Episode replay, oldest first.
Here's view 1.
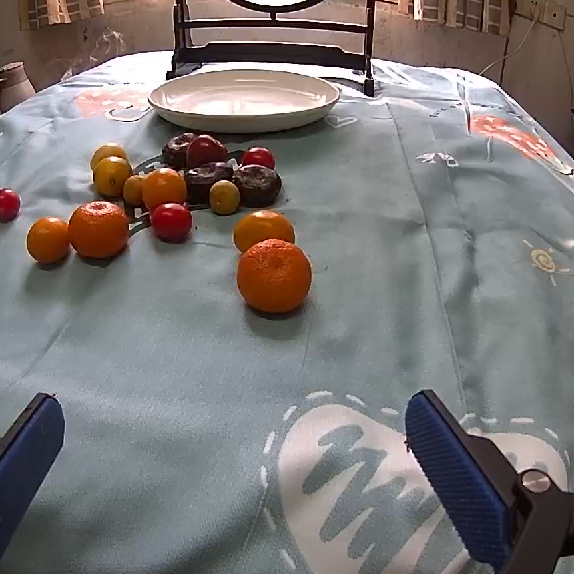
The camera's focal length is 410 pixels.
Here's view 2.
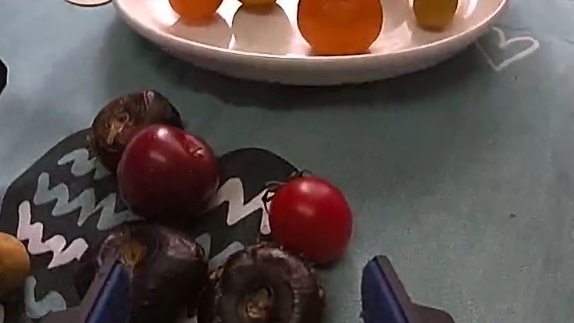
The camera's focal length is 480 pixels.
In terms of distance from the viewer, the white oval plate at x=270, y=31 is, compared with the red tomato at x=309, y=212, farther.
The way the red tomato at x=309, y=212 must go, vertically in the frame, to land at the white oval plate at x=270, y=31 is up.
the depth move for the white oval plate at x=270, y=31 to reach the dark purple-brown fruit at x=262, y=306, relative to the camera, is closer
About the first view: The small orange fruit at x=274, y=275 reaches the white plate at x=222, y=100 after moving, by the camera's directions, 0.043 metres left, 0.256 metres up and 0.321 metres forward.
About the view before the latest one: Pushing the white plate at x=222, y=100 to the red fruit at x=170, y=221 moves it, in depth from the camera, closer
